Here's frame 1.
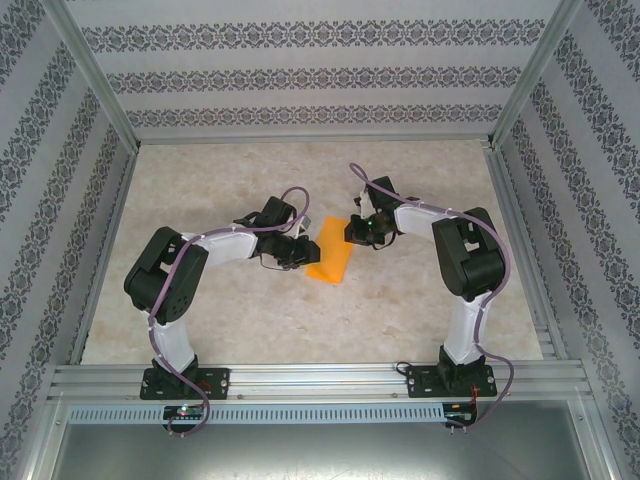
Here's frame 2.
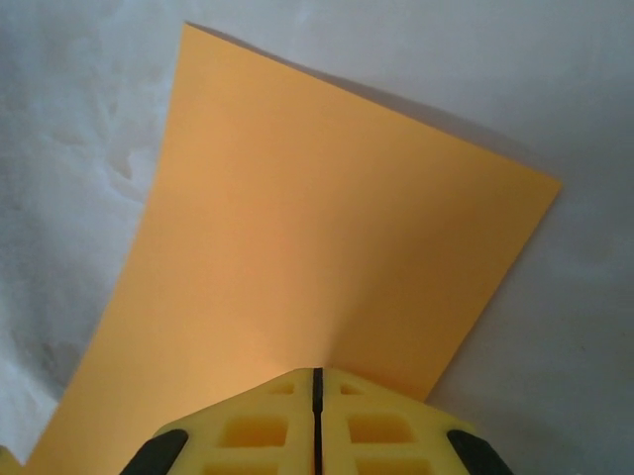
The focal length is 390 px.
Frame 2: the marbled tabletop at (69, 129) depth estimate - 6 inches
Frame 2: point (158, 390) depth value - 5 inches
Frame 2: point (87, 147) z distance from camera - 5 inches
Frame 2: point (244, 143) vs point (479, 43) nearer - point (479, 43)
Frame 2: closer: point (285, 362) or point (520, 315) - point (520, 315)
